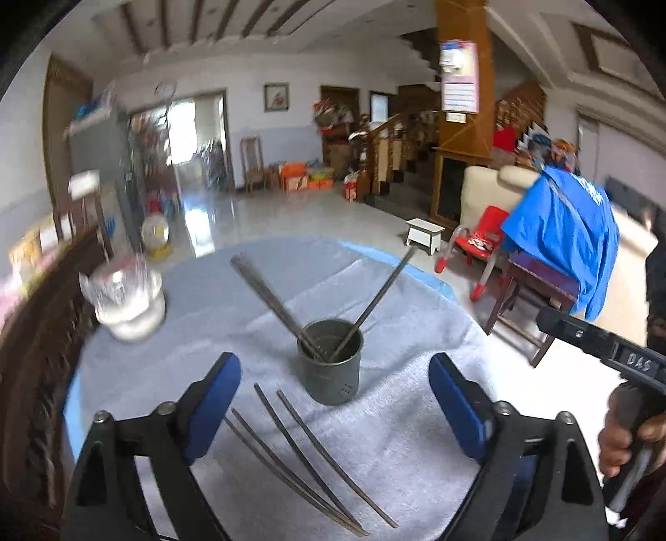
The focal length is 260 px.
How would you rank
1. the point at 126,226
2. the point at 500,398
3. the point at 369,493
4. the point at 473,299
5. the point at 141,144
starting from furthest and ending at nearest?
the point at 141,144 → the point at 126,226 → the point at 473,299 → the point at 500,398 → the point at 369,493

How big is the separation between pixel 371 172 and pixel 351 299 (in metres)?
3.014

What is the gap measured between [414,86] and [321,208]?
4012mm

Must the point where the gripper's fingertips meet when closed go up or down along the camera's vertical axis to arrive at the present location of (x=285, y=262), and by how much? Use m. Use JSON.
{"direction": "up", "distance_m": 0.098}

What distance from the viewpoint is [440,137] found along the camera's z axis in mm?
1863

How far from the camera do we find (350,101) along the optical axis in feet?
14.268

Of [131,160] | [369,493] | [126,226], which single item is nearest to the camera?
[369,493]

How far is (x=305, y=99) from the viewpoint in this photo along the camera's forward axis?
3.904m

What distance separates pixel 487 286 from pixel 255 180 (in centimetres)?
401.8

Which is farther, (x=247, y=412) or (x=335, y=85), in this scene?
(x=335, y=85)

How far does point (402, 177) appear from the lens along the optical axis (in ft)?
10.501

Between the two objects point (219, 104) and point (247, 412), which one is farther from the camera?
point (219, 104)

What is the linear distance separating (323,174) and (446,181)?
2.636m

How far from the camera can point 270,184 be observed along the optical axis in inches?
167.10

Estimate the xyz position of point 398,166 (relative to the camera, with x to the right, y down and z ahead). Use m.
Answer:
(0.927, -1.656, 3.203)

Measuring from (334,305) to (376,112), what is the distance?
5.892 meters

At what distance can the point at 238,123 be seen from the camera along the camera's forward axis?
357.2cm

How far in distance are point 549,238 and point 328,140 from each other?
467.5 centimetres

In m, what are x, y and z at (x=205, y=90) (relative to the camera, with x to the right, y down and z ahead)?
(-2.101, -3.261, 2.945)

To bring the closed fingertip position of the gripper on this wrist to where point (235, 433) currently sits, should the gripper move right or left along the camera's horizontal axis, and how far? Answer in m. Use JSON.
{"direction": "left", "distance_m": 0.130}

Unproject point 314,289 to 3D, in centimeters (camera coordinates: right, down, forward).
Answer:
(-4.0, 0.7, 57.4)

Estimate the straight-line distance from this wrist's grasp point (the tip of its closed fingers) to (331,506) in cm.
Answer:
22.7

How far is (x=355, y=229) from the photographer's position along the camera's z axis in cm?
249.5

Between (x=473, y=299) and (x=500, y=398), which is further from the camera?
(x=473, y=299)

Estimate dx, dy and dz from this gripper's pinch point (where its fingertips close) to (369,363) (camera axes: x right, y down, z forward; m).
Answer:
(0.061, 0.089, 0.263)

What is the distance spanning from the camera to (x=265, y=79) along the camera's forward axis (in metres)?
3.329

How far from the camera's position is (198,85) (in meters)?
2.825
